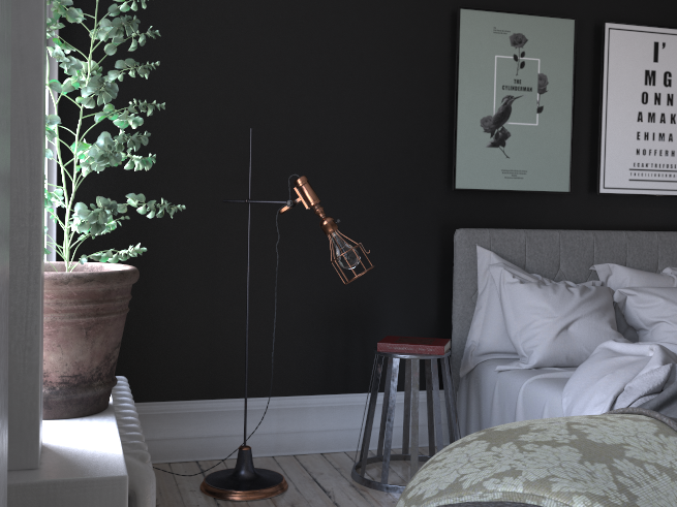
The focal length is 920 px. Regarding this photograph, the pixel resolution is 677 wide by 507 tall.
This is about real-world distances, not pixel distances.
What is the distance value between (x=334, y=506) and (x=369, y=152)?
2.01m

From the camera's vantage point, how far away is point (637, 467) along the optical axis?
110cm

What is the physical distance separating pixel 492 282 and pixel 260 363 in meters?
1.39

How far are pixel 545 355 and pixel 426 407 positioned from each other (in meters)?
0.96

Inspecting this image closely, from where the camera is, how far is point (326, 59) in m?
5.16

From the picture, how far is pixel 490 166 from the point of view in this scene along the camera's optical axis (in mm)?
5424

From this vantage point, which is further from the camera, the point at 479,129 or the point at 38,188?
the point at 479,129

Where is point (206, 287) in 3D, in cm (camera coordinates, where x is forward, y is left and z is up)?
(505, 72, -19)

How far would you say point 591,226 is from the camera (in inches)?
224

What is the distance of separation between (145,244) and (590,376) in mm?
2403

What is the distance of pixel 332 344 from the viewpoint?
527 cm

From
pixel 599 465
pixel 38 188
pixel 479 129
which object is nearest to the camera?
pixel 599 465

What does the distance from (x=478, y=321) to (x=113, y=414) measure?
10.8 feet

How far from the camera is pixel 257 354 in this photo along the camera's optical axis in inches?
203

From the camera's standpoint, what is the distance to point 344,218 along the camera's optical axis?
5.25m

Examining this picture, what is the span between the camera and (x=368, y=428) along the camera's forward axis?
470cm

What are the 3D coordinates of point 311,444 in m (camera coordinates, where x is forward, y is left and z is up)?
(5.22, 0.15, -1.08)

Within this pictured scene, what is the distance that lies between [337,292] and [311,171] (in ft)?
2.32

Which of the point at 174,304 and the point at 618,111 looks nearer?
the point at 174,304

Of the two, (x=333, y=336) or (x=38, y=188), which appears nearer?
(x=38, y=188)

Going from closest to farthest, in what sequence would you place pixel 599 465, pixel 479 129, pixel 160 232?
pixel 599 465
pixel 160 232
pixel 479 129

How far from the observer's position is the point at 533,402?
4.41 meters

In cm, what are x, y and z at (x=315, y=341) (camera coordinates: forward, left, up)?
(524, 13, -50)
